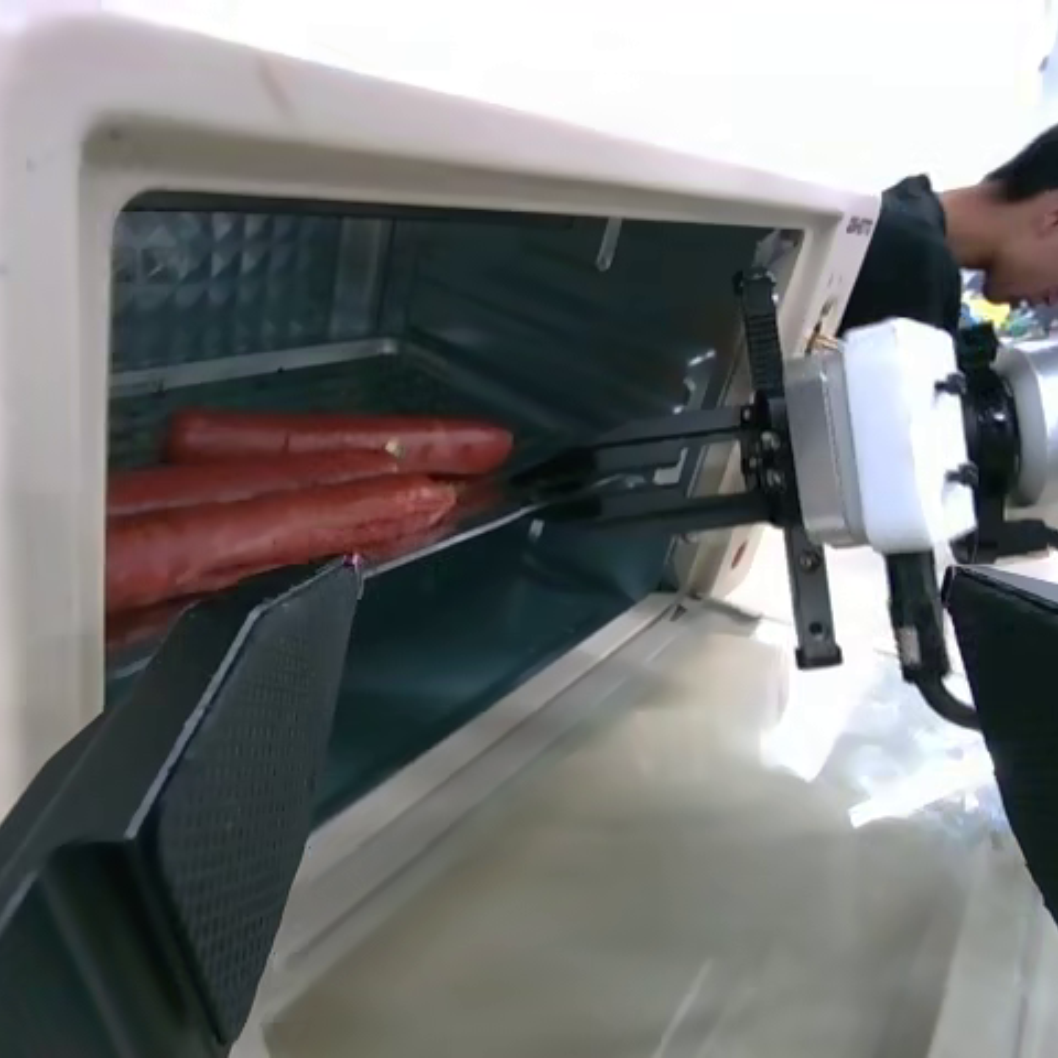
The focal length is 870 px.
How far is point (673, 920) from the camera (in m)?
0.256
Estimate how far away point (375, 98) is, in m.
0.138
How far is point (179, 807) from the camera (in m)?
0.061
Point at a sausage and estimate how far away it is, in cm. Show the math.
Location: (430, 446)
Edge pixels: (169, 433), (512, 449)
Size in pixels = sqrt((512 - 169)^2 + (449 - 433)^2) = 343 px
Real size ≈ 11.8 cm
Distance from the camera = focal length * real size / size in pixels = 870 * 11.8 / 343 = 29.9 cm
